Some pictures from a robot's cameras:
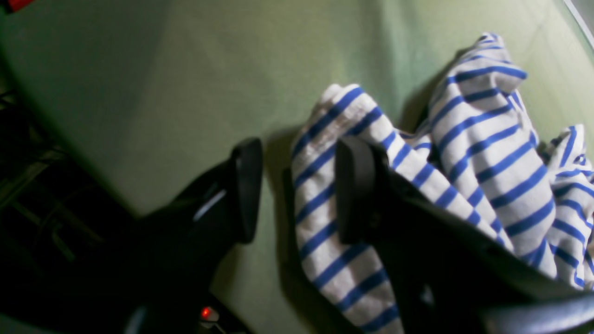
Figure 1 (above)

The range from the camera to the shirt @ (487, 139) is 6.7 inches.
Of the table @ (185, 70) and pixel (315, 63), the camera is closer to the table @ (185, 70).
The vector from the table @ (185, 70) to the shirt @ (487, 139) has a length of 8.1 inches.
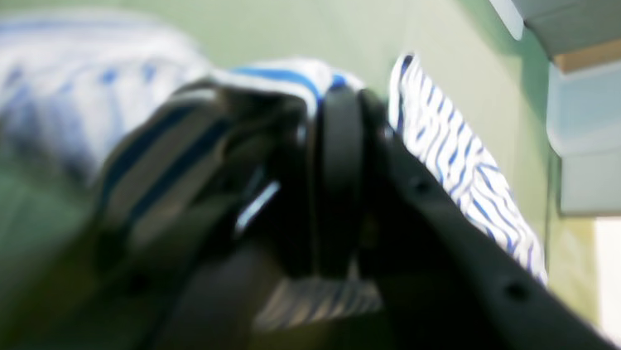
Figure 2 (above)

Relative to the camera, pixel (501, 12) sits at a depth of 23.6 inches.
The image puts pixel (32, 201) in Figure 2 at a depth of 8.5 inches.
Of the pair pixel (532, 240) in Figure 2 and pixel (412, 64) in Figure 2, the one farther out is pixel (532, 240) in Figure 2.
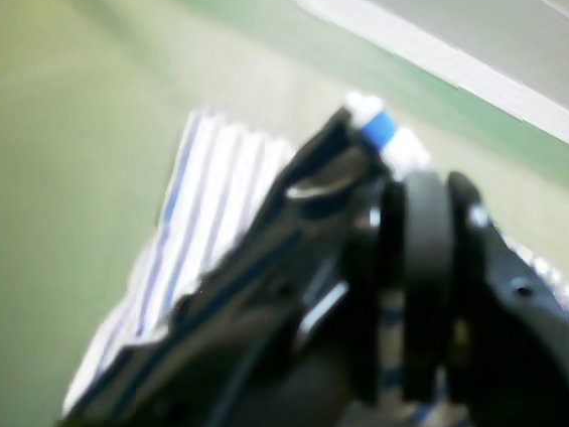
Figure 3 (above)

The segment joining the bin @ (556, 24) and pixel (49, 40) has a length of 18.2 inches.
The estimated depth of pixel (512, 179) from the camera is 20.3 inches.
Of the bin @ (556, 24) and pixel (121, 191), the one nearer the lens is pixel (121, 191).
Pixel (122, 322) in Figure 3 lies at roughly 14.2 inches from the camera.
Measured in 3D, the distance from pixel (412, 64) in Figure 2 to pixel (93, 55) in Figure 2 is 11.3 inches.
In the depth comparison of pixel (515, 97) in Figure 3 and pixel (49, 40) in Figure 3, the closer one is pixel (49, 40) in Figure 3.
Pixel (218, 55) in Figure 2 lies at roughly 11.2 inches from the camera.
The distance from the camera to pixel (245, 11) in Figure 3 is 20.9 inches.
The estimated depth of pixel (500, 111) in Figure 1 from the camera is 7.3 inches.
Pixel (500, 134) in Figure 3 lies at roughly 21.5 inches from the camera.
